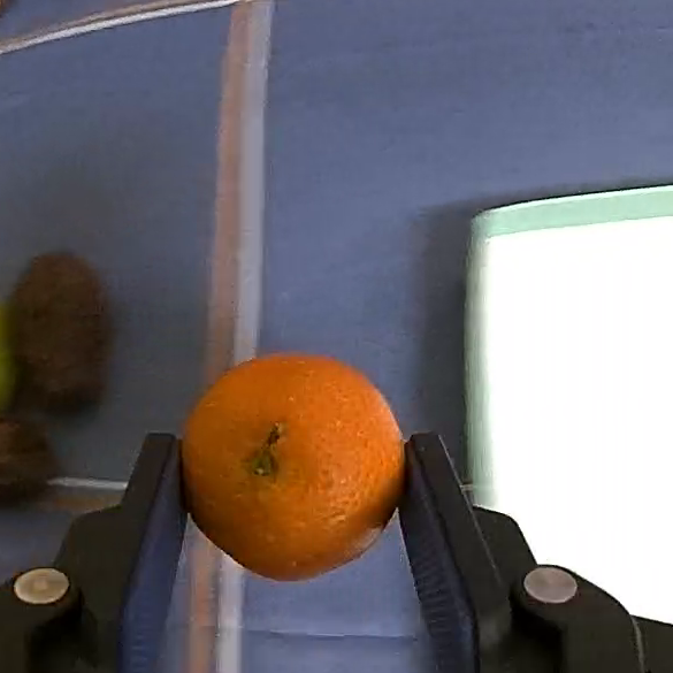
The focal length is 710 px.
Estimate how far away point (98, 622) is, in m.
0.070
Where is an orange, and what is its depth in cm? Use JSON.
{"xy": [291, 445], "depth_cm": 10.3}
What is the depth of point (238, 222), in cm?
26.4
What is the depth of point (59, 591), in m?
0.073
